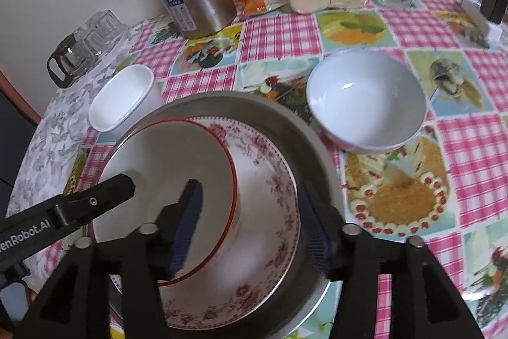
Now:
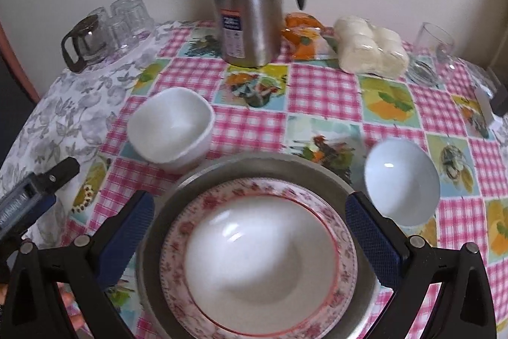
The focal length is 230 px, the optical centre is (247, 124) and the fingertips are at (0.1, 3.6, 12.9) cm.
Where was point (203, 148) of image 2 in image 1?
[148, 110]
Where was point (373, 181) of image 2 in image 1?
[331, 104]
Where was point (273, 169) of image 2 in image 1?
[201, 109]
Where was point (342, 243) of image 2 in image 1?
[281, 177]
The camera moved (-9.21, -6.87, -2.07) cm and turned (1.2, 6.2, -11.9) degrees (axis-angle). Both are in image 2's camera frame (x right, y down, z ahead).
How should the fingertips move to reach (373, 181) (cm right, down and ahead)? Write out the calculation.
Match in image 1: (331, 104)
Lens distortion: too large to triangulate
Depth by eye ~ 24.8 cm
Right of the camera ~ 15.5 cm
Down from the camera ~ 7.0 cm
From the fingertips = (right, down, depth) - fingertips = (15.5, 7.0, 24.8) - (0.1, 3.6, 12.9) = (15.4, 3.4, 11.9) cm
Between the fingers? no
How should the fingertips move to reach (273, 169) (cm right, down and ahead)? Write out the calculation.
Match in image 1: (201, 109)
Lens distortion: small
With the camera's turn undone = (201, 109) rotated by (-1.2, -6.2, 11.9) degrees = (178, 101)
Parallax in x = 178 - 273 = -95 px
Pixels from centre = 178 - 247 = -69 px
Depth = (focal length * move right - pixels from centre * move ahead) / parallax = (230 * (-9.21) - (-69) * (-2.07)) / (-95) = (-2118.3 - 142.83) / (-95) = -2261.13 / (-95) = 23.8 cm
Right of the camera = (x - centre x) * depth / focal length = (273 - 247) * 23.8 / 230 = 2.7 cm
Down from the camera = (y - centre y) * depth / focal length = (169 - 124) * 23.8 / 230 = 4.7 cm
From the fingertips = (right, down, depth) - fingertips = (2.7, 4.7, 23.8) - (0.1, 3.6, 12.9) = (2.6, 1.1, 10.9) cm
Between the fingers? no
